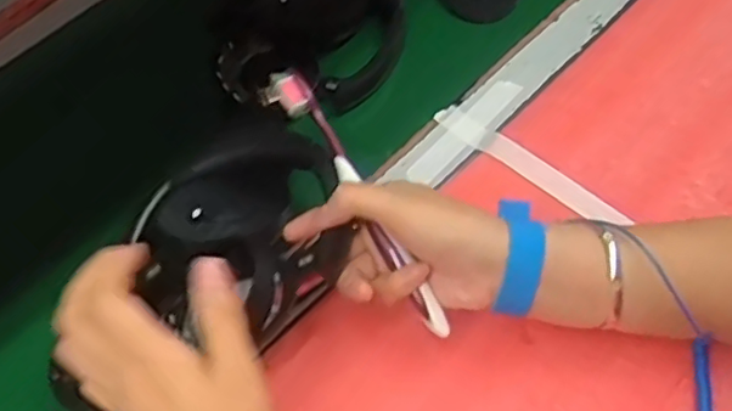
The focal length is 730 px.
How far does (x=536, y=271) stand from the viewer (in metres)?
0.400

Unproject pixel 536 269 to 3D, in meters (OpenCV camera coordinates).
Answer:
(0.093, 0.035, 0.400)

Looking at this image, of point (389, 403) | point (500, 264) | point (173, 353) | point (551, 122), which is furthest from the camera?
point (551, 122)

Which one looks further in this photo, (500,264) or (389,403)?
(389,403)

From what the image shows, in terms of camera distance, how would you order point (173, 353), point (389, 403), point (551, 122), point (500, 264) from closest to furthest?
point (173, 353)
point (500, 264)
point (389, 403)
point (551, 122)

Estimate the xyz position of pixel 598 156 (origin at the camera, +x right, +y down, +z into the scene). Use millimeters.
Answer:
(164, -35, 519)

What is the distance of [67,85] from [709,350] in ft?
1.697

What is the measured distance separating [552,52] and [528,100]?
51 millimetres

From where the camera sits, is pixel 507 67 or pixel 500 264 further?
pixel 507 67

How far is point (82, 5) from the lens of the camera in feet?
1.999

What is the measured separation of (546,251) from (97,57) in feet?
1.342

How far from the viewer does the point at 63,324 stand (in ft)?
1.165

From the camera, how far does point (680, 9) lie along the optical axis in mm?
597

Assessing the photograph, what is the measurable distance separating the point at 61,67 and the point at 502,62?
0.362 metres

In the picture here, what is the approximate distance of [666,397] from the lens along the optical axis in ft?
1.428

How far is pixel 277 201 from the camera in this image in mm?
515

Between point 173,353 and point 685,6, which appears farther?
point 685,6

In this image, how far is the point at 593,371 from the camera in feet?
1.458

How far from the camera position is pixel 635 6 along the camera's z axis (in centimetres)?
60.4

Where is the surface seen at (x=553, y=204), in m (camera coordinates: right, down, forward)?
(0.128, 0.000, 0.502)

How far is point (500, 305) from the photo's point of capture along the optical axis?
1.347 feet

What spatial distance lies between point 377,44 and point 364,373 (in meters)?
0.265
